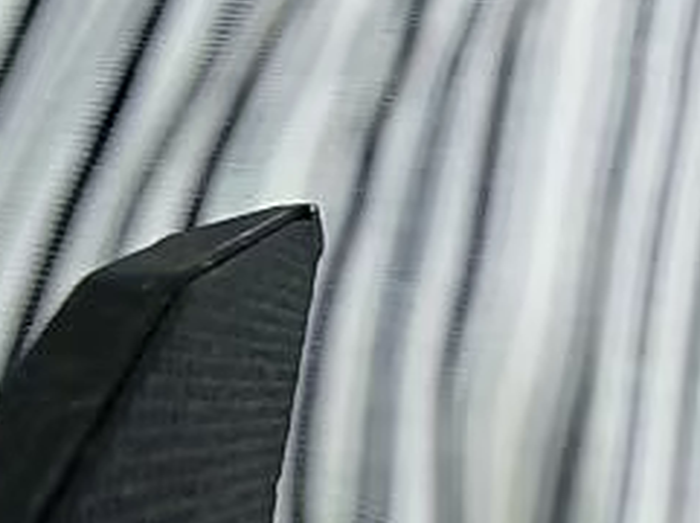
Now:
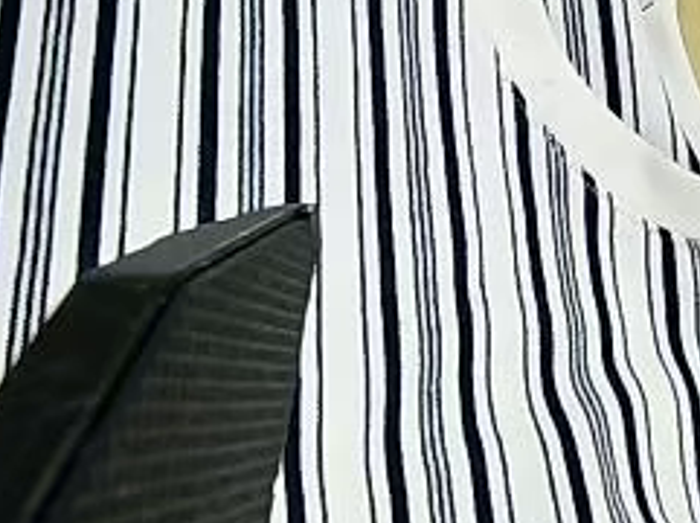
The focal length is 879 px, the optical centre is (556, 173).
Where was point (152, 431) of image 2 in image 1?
on the gripper
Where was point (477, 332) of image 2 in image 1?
out of view
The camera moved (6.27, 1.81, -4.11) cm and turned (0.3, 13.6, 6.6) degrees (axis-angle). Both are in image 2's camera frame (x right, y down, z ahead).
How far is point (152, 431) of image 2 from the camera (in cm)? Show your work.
In image 1: it moves with the camera, so can't triangulate
Depth by eye ≈ 6.5 cm
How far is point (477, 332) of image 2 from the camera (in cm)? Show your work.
In image 1: out of view, so can't triangulate
Depth by eye ≈ 18.9 cm
